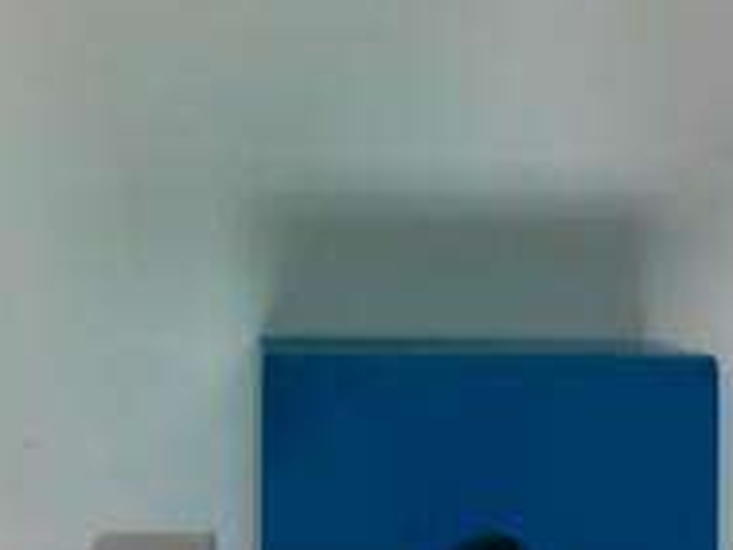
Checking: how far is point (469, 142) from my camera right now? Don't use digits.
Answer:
twenty centimetres
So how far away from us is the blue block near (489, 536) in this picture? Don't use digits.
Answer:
eighteen centimetres
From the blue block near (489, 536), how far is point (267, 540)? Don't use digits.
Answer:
three centimetres
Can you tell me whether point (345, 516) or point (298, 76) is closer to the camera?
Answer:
point (345, 516)
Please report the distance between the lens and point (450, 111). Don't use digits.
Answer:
twenty centimetres
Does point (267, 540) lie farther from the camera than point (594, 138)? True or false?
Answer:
false
